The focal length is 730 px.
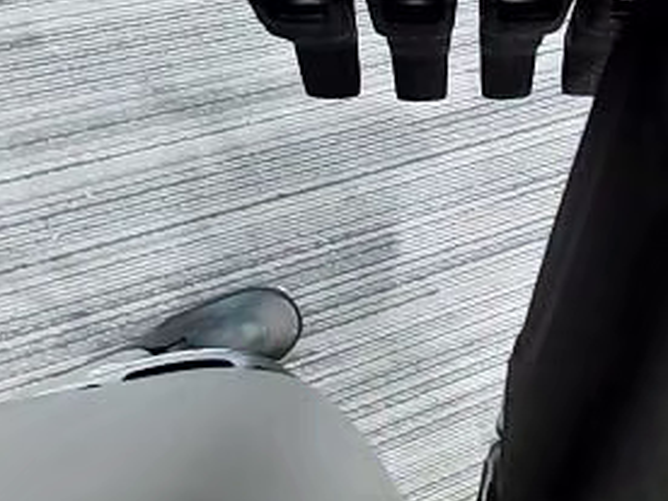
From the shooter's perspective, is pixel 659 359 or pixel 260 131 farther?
pixel 260 131

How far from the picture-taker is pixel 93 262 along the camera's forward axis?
1.955 ft

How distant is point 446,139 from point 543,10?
51.8cm

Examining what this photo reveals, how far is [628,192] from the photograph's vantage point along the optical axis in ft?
0.177

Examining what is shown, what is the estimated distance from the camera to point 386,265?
24.69 inches

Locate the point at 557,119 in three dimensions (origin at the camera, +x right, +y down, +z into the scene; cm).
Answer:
(20.2, -11.9, 64.0)

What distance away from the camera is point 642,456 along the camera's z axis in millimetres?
59

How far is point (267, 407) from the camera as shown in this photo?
0.437ft

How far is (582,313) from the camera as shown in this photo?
0.199 ft

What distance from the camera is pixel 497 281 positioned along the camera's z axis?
641 mm

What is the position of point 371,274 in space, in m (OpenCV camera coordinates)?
(0.032, 0.020, 0.626)

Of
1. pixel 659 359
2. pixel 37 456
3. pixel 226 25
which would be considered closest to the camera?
pixel 659 359

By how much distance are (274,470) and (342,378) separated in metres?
0.511

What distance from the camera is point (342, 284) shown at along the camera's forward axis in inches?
24.56

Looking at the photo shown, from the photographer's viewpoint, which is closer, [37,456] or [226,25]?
[37,456]

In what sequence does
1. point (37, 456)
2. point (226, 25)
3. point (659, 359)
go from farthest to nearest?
point (226, 25) → point (37, 456) → point (659, 359)

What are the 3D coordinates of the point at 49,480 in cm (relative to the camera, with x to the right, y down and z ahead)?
(-4.1, 3.4, 12.3)

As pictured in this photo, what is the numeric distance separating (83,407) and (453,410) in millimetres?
534

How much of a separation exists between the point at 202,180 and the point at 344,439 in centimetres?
49.0

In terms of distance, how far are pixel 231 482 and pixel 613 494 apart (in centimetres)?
7.0

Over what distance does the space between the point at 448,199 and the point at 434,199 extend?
1.3 centimetres

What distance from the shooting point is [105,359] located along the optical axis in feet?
1.962
